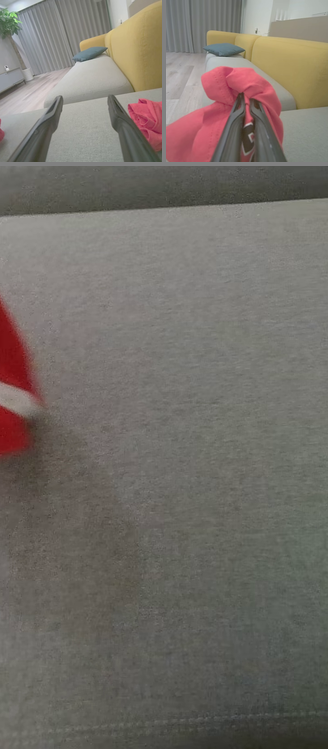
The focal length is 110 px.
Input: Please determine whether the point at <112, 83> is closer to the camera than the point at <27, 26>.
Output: yes
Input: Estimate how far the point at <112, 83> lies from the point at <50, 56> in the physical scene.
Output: 3.7 m
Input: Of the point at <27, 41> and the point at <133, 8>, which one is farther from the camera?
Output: The point at <27, 41> is further.
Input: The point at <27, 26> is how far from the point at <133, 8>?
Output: Approximately 3.5 m.
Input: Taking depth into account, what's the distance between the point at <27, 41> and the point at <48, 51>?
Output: Estimated: 0.8 m.
